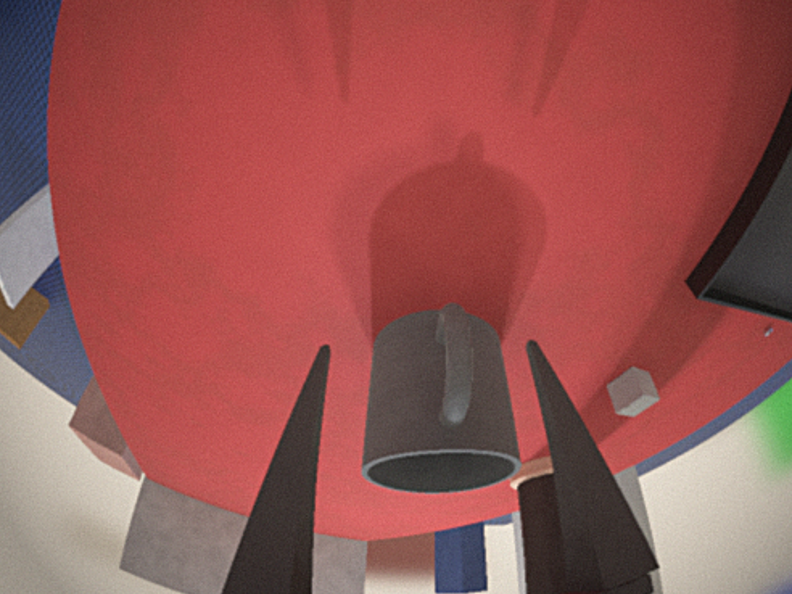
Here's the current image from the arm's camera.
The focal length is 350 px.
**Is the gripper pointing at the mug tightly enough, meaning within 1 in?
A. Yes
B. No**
B.

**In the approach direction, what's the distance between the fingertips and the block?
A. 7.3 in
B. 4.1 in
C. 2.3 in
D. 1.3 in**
D.

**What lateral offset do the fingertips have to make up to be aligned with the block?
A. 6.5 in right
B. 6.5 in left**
A.

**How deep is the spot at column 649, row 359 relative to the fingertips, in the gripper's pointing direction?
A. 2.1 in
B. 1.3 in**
A.

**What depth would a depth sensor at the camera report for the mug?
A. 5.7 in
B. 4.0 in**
A.

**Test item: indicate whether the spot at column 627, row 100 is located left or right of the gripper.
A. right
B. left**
A.

